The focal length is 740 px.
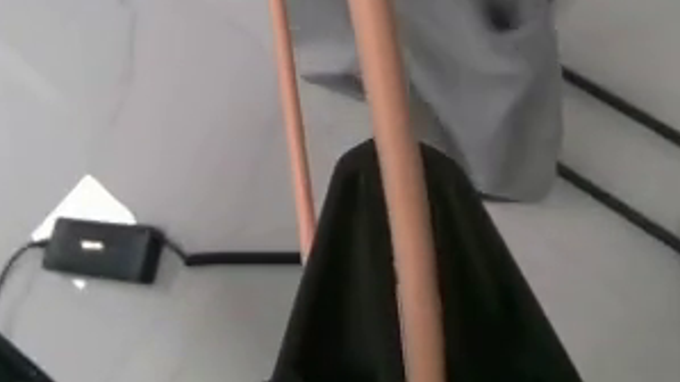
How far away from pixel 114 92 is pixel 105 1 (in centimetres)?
23.2

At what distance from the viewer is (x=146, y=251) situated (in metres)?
1.274

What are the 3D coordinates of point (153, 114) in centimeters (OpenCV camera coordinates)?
(-36.3, -15.0, 141.7)

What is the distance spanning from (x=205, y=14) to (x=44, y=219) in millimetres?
511

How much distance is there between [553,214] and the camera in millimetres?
1149

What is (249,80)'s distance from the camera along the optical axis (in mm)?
1388

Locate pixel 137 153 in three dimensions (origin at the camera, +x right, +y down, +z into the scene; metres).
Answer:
(-0.387, -0.073, 1.393)

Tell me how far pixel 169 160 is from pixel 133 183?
81 millimetres

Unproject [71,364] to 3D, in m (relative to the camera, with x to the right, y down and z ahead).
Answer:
(-0.471, 0.304, 1.276)

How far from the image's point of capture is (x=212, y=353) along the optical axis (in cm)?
122.1

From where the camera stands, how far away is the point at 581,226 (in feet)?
3.733

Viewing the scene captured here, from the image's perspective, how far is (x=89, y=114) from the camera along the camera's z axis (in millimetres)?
1453

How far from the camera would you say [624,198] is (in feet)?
3.719

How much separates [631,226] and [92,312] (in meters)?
0.919

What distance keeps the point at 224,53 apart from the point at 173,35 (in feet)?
0.418

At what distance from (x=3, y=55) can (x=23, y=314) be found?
58.8 centimetres

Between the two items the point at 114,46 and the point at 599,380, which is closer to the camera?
the point at 599,380

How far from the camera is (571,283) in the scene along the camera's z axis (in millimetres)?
1115

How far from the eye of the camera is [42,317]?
52.03 inches
